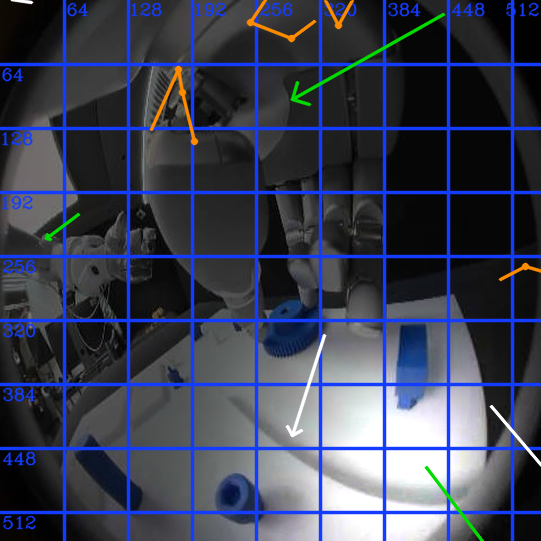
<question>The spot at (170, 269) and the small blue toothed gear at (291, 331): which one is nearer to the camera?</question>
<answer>the small blue toothed gear at (291, 331)</answer>
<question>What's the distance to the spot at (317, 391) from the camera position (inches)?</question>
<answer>3.1 in</answer>
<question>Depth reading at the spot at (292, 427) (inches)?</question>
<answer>2.5 in</answer>
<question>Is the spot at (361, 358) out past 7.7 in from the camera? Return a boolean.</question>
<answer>false</answer>
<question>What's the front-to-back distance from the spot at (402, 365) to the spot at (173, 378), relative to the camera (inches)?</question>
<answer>3.5 in</answer>
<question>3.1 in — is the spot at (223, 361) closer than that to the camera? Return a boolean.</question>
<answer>false</answer>
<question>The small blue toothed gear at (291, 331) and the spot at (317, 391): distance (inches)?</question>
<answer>1.9 in</answer>
